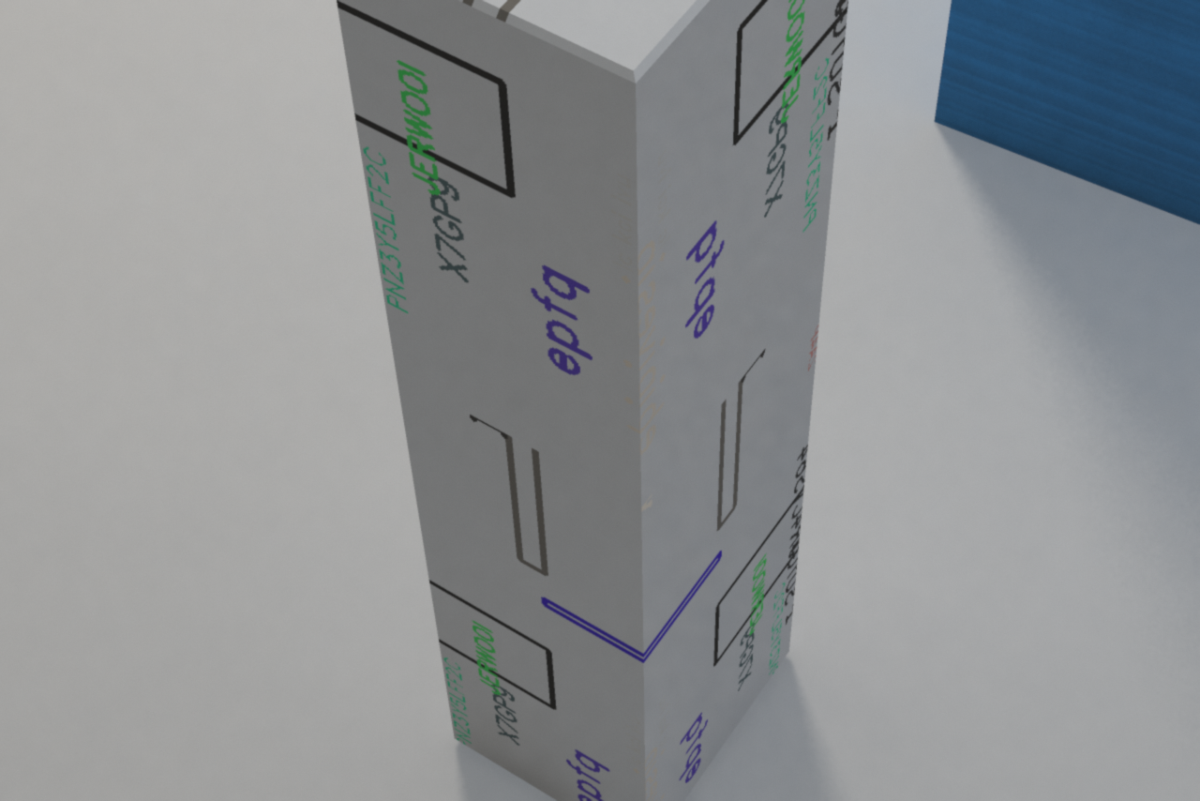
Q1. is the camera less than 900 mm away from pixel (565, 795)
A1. yep

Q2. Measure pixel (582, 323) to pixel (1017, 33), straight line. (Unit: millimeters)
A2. 213 mm

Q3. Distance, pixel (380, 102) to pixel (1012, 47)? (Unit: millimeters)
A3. 228 mm

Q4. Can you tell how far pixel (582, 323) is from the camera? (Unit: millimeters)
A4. 281 mm

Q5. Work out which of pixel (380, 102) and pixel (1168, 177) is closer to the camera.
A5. pixel (380, 102)

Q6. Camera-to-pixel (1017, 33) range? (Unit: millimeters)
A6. 464 mm

